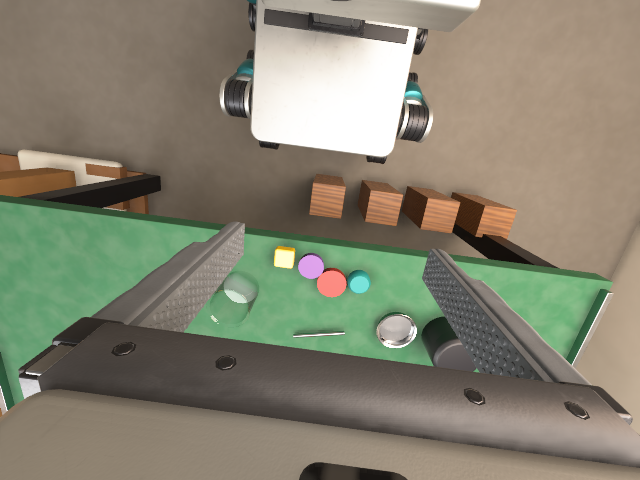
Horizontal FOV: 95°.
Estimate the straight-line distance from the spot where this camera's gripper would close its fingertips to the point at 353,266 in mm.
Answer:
502

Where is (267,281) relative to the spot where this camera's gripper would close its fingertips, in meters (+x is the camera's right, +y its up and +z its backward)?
(-0.139, -0.094, -0.513)

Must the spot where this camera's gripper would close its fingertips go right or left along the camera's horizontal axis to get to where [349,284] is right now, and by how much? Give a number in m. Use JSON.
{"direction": "right", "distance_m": 0.059}

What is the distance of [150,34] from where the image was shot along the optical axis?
3.883 feet

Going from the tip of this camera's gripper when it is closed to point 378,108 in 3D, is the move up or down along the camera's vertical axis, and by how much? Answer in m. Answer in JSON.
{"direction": "up", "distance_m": 0.318}

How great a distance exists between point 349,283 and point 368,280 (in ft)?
0.147

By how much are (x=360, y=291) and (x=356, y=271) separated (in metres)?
0.048

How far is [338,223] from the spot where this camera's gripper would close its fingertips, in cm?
121.1

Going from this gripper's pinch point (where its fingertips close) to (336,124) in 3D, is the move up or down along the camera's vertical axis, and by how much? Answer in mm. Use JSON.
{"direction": "up", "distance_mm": 286}

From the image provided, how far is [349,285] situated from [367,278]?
1.78 inches

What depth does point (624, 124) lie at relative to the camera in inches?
48.86

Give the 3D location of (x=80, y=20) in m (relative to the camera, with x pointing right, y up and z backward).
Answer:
(-0.957, 0.877, -1.175)

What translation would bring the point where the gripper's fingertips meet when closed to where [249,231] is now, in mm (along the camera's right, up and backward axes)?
(-179, 28, -493)

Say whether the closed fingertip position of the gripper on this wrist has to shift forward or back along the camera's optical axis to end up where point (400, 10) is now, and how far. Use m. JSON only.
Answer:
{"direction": "forward", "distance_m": 0.156}

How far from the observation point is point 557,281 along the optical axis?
700 millimetres

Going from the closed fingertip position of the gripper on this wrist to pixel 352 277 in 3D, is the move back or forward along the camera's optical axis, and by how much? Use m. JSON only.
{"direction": "forward", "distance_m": 0.478}

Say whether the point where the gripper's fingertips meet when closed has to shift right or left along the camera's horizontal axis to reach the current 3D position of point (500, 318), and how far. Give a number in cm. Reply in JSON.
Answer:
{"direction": "right", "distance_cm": 6.6}

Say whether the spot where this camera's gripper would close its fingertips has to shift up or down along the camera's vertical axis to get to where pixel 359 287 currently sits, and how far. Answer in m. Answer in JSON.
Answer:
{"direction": "down", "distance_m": 0.104}

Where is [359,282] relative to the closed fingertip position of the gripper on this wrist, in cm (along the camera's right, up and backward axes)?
(8.2, -9.1, -47.8)

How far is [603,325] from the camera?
1.470 meters
